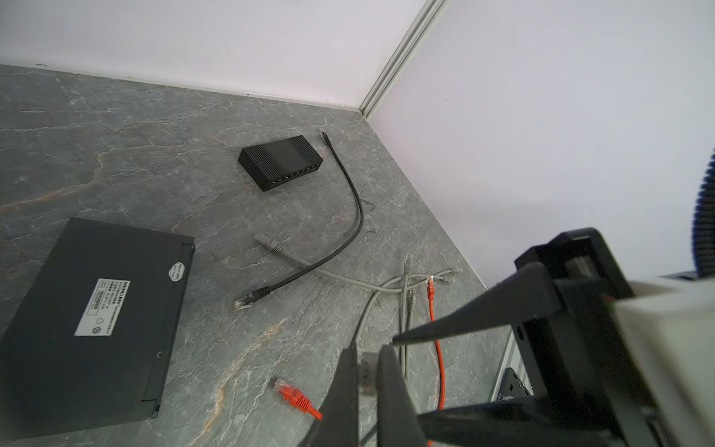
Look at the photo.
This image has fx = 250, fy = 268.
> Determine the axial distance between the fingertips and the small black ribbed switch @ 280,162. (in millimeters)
About 362 millimeters.
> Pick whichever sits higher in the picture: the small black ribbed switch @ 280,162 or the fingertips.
The small black ribbed switch @ 280,162.
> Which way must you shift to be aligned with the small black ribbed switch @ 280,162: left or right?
Left.
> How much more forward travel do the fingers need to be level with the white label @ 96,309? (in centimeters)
About 10.0 centimeters.
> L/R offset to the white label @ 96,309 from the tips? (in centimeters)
Left by 22.3 centimeters.
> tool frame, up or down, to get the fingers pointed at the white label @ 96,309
Down.
